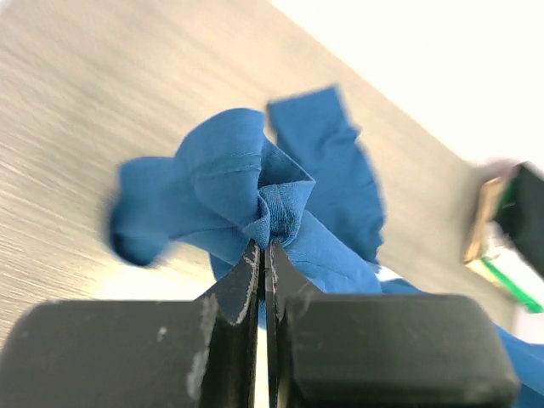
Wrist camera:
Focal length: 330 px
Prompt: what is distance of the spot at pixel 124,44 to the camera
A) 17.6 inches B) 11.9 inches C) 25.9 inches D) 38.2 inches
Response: A)

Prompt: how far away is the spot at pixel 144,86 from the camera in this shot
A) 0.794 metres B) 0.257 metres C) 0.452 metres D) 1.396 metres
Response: C)

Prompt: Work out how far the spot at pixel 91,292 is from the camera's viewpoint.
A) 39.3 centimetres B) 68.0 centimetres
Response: A)

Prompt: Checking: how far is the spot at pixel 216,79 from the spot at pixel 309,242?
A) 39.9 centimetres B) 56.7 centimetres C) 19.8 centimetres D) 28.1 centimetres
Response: A)

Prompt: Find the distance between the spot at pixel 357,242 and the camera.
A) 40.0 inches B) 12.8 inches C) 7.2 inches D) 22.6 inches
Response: D)

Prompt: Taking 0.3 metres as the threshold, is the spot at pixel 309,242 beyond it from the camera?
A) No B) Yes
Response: A)

